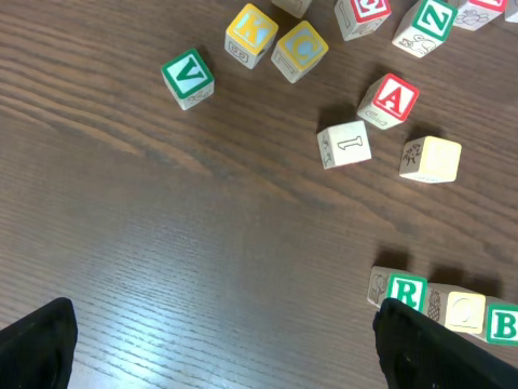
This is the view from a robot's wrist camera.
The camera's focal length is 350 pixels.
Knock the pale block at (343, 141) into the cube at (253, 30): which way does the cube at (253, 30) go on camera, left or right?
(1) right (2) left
2
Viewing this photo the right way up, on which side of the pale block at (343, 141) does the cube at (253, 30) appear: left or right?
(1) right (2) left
2
